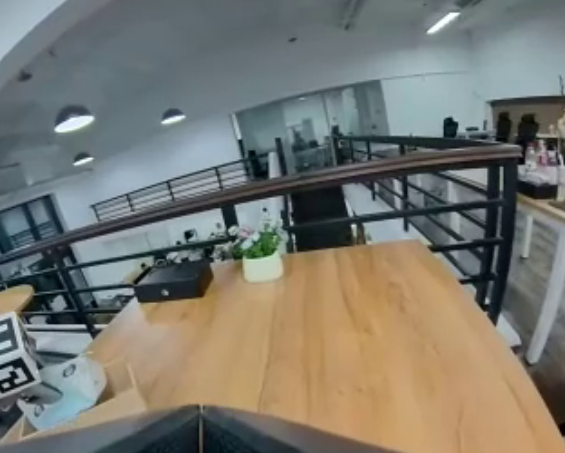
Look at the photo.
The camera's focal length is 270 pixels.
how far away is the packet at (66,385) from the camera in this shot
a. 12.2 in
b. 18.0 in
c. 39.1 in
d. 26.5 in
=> a.
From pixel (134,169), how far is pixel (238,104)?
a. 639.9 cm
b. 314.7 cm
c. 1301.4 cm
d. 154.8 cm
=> b.
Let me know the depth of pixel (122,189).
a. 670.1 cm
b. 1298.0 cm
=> a.
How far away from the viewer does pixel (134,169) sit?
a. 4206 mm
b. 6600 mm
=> b.
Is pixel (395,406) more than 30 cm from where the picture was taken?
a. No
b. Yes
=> b.
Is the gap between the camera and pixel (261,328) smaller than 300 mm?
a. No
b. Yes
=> a.
